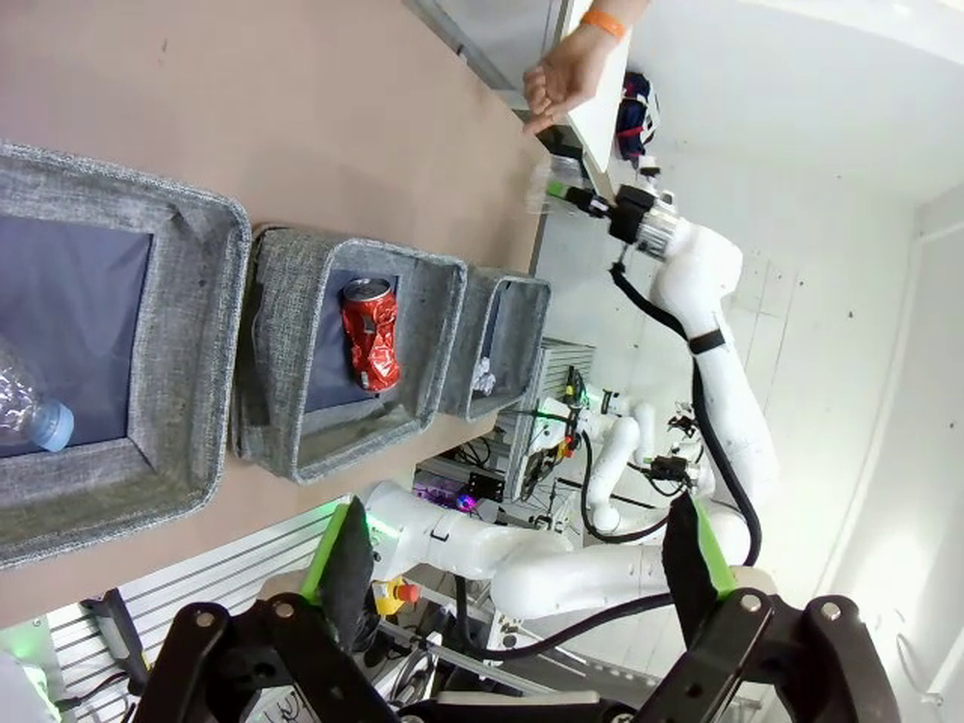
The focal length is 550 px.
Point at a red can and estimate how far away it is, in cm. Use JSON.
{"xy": [369, 308], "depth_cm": 55.4}
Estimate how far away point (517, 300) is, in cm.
101.8
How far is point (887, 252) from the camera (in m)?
2.89
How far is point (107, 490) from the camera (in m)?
0.33
